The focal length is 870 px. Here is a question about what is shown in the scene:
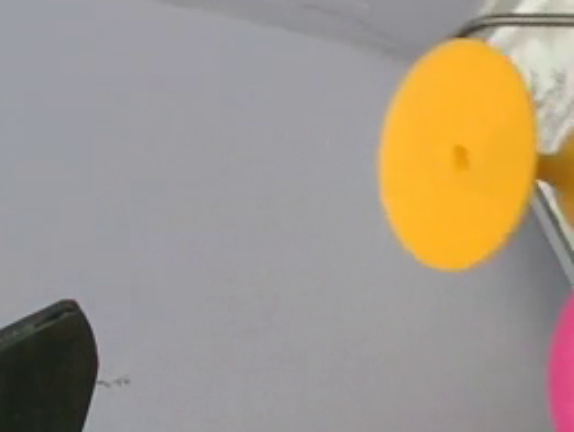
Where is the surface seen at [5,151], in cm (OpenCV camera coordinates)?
(-15.8, -3.7, 51.1)

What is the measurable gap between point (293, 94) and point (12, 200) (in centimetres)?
25.8

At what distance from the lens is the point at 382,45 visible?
2.565 ft

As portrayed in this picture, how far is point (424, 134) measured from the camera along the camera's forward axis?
29.2 cm

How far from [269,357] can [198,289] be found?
2.26 inches

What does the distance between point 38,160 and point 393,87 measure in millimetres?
344

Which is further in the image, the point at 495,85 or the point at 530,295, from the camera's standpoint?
the point at 530,295

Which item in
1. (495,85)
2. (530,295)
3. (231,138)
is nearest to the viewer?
(495,85)

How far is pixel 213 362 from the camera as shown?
0.486 m

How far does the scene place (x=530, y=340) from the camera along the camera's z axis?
2.063 feet

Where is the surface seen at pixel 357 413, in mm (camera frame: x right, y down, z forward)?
(42, 116, 511)

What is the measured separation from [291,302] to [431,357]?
0.103 metres

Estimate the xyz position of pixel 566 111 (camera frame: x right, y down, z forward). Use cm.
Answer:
(22.1, -8.2, 66.6)

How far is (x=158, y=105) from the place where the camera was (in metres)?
0.598

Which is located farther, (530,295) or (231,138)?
(530,295)

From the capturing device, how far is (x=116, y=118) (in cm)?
57.0

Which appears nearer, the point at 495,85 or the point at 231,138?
the point at 495,85

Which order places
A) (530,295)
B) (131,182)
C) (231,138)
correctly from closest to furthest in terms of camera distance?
(131,182) → (231,138) → (530,295)

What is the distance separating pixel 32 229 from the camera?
1.595 ft

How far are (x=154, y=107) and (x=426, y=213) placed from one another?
34.1 cm

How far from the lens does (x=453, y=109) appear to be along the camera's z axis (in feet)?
0.923

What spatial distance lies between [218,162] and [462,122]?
32.6 centimetres

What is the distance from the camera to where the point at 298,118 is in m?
0.662
